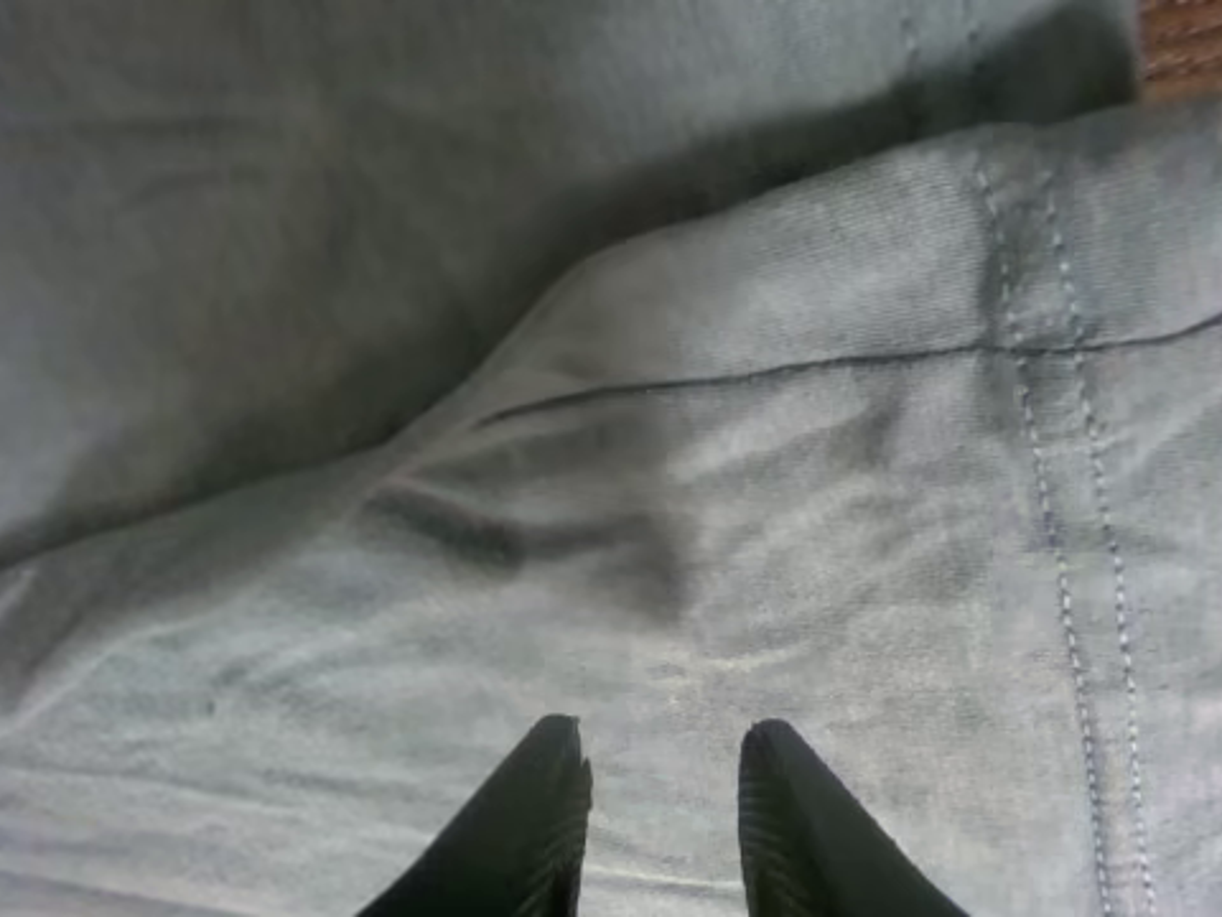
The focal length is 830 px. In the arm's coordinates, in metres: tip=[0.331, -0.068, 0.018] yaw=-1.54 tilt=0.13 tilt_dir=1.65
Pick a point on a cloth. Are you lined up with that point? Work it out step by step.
Cloth: at (828, 482)
Where the gripper would land: (681, 628)
Gap right in the image ≈ 0.019 m
Gap up in the image ≈ 0.024 m
Image right, in the arm's axes = (cos(yaw), sin(yaw)) = (cos(-1.54), sin(-1.54)) = (0.031, -1.000)
Image up, in the arm's axes = (-sin(yaw), cos(yaw)) = (1.000, 0.031)
Move = gap right · image right + gap up · image up = 0.019 · (0.031, -1.000) + 0.024 · (1.000, 0.031) = (0.025, -0.018) m
Goal = tip + move = (0.331, -0.068) + (0.025, -0.018) = (0.356, -0.086) m
Length of the move = √(0.025² + (-0.018)²) = 0.031 m
Lined up (within 0.02 m)? 0.031 ≥ 0.02, so no
